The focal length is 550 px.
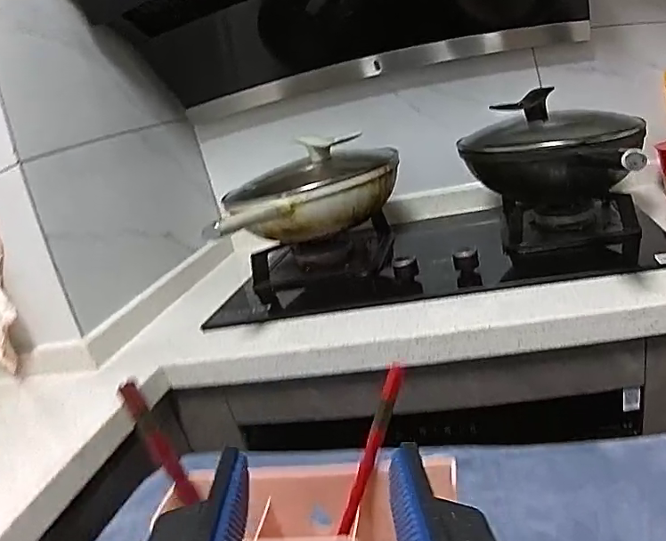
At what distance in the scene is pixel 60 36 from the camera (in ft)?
2.796

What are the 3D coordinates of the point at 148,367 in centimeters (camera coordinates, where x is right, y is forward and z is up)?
(-27.7, 78.7, -14.3)

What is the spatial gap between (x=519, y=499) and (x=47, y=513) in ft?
1.653

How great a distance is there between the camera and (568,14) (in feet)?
3.043

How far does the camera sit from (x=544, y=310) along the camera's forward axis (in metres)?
0.645

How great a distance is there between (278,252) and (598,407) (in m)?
0.664

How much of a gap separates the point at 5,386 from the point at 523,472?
874 millimetres

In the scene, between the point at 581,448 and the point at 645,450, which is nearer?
the point at 645,450

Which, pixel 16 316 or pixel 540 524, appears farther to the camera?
pixel 16 316

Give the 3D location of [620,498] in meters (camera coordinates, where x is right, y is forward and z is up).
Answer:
(0.253, 0.404, -0.192)

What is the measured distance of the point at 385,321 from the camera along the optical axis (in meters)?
0.735

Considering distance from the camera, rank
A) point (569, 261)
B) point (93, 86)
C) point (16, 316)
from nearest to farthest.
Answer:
point (569, 261) < point (16, 316) < point (93, 86)

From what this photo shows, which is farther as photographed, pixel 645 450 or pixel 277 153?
pixel 277 153

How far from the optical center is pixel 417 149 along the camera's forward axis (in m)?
1.183

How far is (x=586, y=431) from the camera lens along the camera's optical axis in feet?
2.235

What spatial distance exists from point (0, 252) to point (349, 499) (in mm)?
770

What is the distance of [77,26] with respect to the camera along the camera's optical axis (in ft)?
2.959

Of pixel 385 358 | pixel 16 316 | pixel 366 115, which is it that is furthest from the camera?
pixel 366 115

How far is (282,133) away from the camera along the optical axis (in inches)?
48.80

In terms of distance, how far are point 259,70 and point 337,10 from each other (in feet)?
0.716

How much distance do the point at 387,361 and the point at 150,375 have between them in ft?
1.132

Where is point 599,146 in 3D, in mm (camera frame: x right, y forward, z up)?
(373, 700, 182)

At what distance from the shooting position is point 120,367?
0.817 meters
